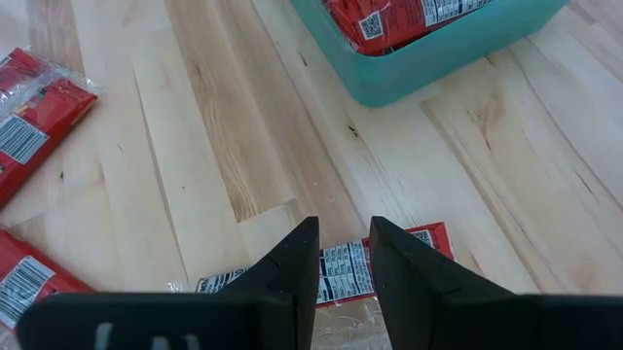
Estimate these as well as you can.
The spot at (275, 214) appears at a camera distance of 21.7 centimeters.
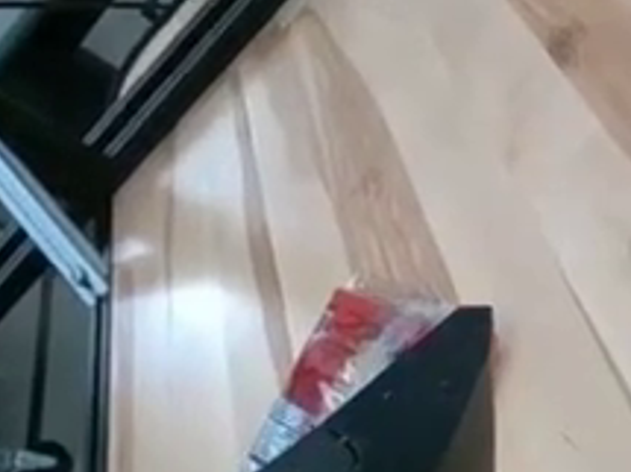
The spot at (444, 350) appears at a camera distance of 9.2 centimeters.
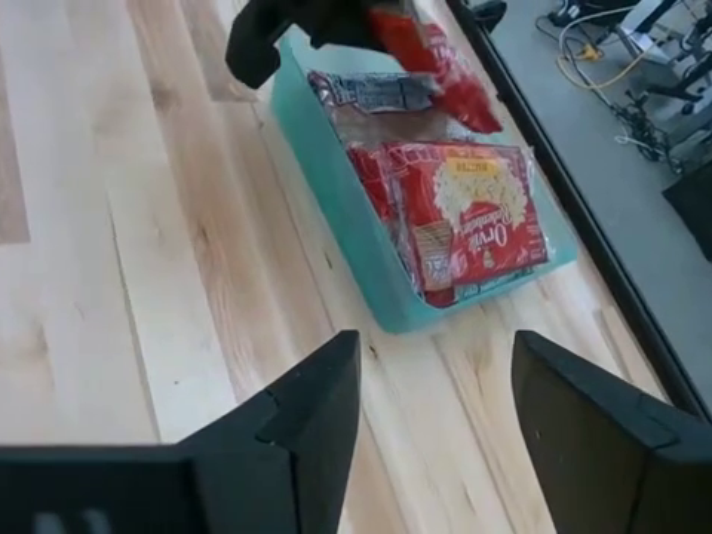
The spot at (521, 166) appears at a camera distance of 40.8 centimeters.
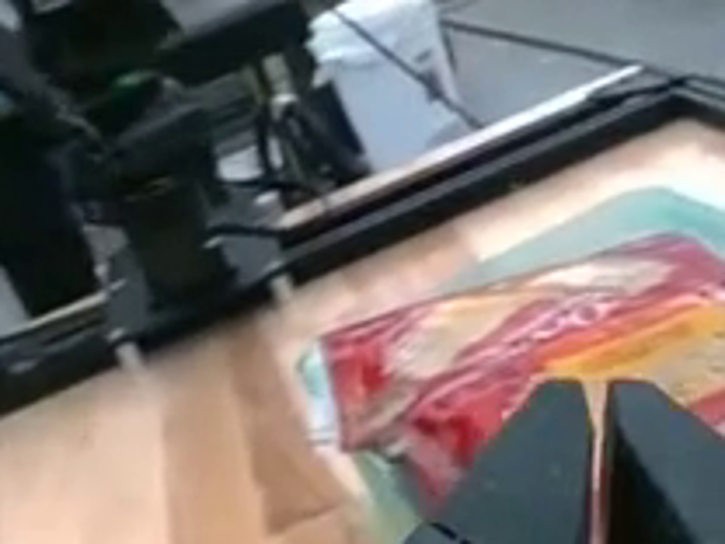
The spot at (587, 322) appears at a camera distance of 38.5 centimeters.
